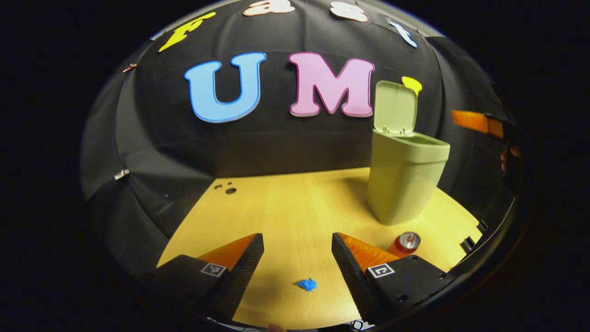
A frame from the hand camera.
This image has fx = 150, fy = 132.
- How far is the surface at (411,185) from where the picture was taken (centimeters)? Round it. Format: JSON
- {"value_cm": 28}
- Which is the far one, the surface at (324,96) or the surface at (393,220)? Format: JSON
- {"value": "surface at (324,96)"}
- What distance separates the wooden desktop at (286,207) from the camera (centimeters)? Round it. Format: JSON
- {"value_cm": 50}
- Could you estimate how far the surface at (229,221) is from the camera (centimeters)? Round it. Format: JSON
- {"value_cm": 44}
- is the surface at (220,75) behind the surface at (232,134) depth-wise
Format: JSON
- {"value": false}
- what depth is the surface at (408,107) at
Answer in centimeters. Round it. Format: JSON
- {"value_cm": 35}
